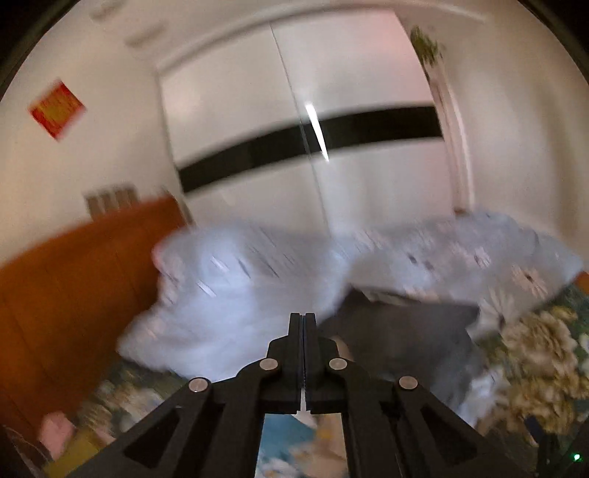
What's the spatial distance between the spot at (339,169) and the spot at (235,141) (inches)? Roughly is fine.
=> 32 inches
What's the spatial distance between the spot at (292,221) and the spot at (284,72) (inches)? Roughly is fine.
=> 47 inches
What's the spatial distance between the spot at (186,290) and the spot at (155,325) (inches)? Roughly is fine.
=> 9 inches
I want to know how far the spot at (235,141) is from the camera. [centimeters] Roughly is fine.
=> 150 centimeters
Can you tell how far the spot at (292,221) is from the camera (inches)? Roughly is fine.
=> 67 inches
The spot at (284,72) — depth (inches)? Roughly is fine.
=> 49 inches
